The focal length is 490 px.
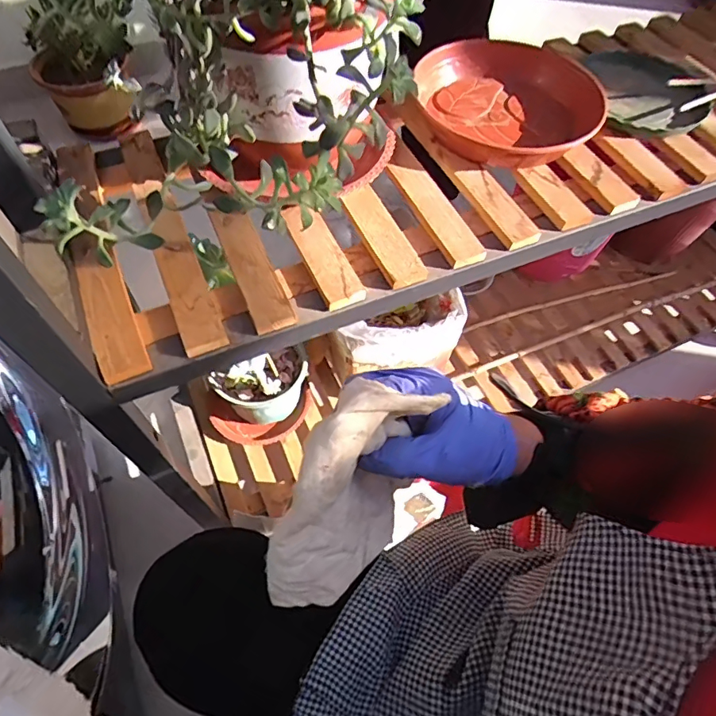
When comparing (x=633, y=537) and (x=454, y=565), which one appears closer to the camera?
(x=633, y=537)

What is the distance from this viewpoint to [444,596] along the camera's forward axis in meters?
0.426

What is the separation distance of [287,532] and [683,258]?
114.6cm

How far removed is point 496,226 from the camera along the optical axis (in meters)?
0.401

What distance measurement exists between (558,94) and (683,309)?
0.738 metres

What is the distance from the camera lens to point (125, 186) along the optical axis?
40.8 centimetres

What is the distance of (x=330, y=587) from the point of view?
303 mm

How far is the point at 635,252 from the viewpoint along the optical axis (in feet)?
3.346

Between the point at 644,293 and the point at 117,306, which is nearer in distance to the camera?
the point at 117,306

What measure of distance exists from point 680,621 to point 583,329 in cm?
82.0

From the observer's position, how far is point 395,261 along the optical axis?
373mm

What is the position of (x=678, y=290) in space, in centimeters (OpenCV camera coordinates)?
(68.1, -14.4, 103.2)

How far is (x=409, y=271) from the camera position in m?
0.371

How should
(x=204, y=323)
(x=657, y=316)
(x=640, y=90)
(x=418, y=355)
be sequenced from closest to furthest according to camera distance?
(x=204, y=323), (x=640, y=90), (x=418, y=355), (x=657, y=316)

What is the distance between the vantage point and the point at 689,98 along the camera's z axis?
0.480 m

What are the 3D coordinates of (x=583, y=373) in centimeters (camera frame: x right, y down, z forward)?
(43.1, 3.0, 92.6)

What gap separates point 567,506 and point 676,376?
879 mm

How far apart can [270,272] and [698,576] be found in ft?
1.015

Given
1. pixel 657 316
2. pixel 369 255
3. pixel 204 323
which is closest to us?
pixel 204 323

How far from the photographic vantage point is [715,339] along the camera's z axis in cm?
111.0

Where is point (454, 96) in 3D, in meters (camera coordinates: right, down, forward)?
(0.097, -0.262, 0.486)

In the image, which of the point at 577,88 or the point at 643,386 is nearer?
the point at 577,88

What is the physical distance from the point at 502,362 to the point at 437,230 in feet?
1.881
